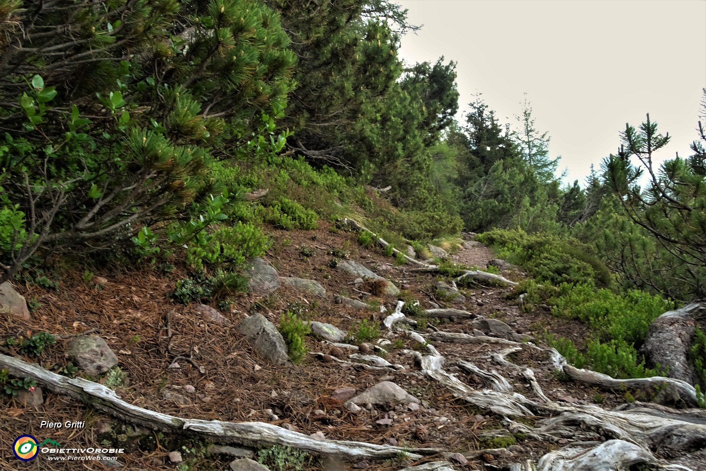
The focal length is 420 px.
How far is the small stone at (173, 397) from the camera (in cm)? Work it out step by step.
Endpoints: (160, 390), (188, 404)
Real span: about 23.7 cm
Apparent span = sqrt((188 - 160)^2 + (404 - 390)^2) = 31 px
Depth = focal length * real span / apparent span = 420 * 23.7 / 31 = 321.1 cm
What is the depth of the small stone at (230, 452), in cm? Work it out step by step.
Endpoints: (206, 447), (254, 455)
Real span: about 31.8 cm
Apparent span = sqrt((254 - 206)^2 + (455 - 447)^2) = 49 px
Depth = focal length * real span / apparent span = 420 * 31.8 / 49 = 272.6 cm
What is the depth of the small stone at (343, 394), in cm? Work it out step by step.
Endpoints: (331, 394), (355, 392)
Real span: about 21.5 cm
Apparent span = sqrt((355 - 331)^2 + (394 - 392)^2) = 24 px
Depth = focal length * real span / apparent span = 420 * 21.5 / 24 = 376.2 cm
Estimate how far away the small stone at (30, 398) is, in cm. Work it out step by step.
Endpoints: (14, 398), (43, 398)
Real span: about 18.1 cm
Apparent span = 43 - 14 = 29 px
Depth = focal length * real span / apparent span = 420 * 18.1 / 29 = 262.1 cm
